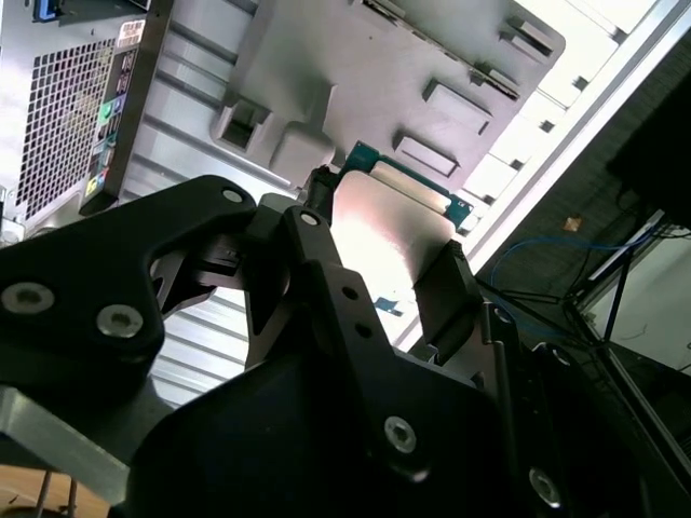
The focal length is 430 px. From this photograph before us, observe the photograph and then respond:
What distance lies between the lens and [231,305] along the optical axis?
0.504 metres

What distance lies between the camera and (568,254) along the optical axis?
1.394 meters

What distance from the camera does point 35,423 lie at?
0.061 m

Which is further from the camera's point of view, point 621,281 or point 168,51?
point 621,281

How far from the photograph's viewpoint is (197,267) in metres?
0.107

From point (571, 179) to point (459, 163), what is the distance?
1.060 metres

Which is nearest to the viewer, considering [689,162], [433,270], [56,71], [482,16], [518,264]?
[433,270]

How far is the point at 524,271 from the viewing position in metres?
1.441

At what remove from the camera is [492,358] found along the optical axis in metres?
0.100

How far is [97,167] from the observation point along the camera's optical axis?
345 millimetres

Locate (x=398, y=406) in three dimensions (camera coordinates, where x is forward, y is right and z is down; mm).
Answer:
(70, 9, 25)

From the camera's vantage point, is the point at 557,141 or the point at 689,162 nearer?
the point at 557,141

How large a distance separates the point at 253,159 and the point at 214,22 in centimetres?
10.4

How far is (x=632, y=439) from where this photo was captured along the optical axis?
3.71 inches

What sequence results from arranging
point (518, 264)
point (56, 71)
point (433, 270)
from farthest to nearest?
point (518, 264) → point (56, 71) → point (433, 270)

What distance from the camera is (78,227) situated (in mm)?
78

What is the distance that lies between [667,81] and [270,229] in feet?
4.559

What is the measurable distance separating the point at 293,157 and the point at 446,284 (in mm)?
121

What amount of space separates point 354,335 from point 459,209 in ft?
0.315

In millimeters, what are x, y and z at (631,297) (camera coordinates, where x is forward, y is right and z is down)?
(1316, 892, 130)

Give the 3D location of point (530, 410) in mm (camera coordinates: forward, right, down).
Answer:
(86, 38, 31)

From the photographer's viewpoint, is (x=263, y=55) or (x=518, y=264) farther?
(x=518, y=264)

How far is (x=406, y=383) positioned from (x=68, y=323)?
2.15 inches
